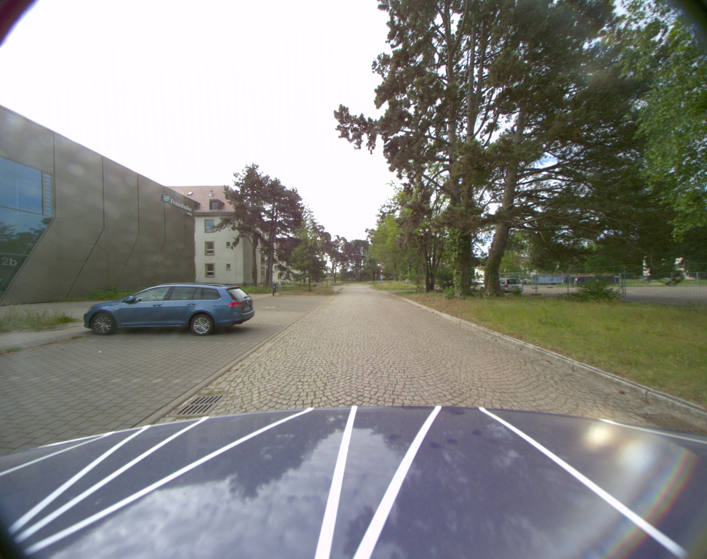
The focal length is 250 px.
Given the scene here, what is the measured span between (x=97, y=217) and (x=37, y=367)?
683 inches

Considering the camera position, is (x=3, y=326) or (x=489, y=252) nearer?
(x=3, y=326)

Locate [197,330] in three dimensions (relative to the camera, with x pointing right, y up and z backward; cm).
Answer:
(-438, -134, -692)

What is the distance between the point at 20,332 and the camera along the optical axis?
7.26 metres

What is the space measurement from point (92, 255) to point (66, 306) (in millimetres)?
4849

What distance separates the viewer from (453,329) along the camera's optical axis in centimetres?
872

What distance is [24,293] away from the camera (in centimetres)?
1299

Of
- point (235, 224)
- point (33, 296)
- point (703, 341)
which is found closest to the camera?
point (703, 341)

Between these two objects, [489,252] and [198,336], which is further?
[489,252]

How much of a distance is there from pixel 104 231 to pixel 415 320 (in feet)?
70.5

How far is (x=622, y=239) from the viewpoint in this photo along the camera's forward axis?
1036 centimetres

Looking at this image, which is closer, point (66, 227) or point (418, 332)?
point (418, 332)

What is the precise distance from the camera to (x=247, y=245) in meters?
40.1

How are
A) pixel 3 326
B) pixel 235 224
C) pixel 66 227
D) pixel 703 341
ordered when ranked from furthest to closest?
pixel 235 224
pixel 66 227
pixel 3 326
pixel 703 341

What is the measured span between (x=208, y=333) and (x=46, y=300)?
14.9 metres

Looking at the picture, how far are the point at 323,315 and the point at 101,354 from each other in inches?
295

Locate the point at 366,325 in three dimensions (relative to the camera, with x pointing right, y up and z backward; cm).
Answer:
(42, -157, -903)

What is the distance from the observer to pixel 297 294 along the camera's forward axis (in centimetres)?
2617

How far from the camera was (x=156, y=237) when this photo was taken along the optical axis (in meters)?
21.7

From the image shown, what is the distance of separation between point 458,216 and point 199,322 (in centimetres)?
864

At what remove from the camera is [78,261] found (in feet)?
51.0

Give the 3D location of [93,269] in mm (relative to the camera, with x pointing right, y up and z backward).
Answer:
(-17251, 831, -16361)

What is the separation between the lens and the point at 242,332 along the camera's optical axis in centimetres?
832
